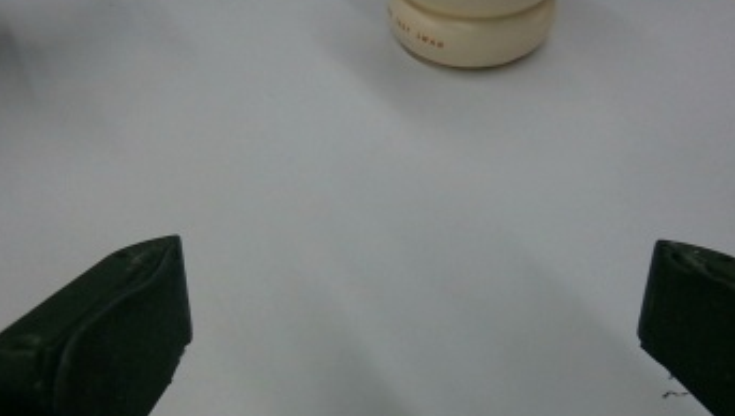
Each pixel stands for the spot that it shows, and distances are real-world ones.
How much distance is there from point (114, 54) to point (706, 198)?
1.169ft

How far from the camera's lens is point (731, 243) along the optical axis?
0.198m

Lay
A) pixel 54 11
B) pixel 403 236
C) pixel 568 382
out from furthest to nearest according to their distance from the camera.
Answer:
pixel 54 11 > pixel 403 236 > pixel 568 382

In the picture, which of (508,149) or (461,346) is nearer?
(461,346)

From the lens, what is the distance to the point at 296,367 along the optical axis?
0.177 meters

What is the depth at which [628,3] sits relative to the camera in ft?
1.041

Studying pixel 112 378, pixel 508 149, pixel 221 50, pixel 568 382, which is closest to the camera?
pixel 112 378

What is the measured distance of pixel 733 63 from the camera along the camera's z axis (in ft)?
0.890

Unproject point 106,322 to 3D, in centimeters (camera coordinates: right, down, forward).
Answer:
(-3.5, 1.5, 6.2)

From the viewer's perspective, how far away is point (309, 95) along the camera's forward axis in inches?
10.93

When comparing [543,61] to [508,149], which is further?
[543,61]

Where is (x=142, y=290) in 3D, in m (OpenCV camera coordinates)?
(-0.034, 0.013, 0.070)

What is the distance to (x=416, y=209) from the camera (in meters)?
0.220

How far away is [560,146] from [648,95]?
69mm

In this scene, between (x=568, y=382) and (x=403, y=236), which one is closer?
(x=568, y=382)

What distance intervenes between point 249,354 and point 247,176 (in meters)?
0.095

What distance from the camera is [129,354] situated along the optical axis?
67 millimetres

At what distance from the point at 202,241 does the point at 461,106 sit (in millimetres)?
156

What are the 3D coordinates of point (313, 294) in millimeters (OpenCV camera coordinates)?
(-22, 37, 196)

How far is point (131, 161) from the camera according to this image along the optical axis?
25.2cm

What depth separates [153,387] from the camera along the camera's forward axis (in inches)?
2.86

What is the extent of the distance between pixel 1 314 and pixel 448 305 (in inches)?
7.50

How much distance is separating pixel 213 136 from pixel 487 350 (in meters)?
0.183
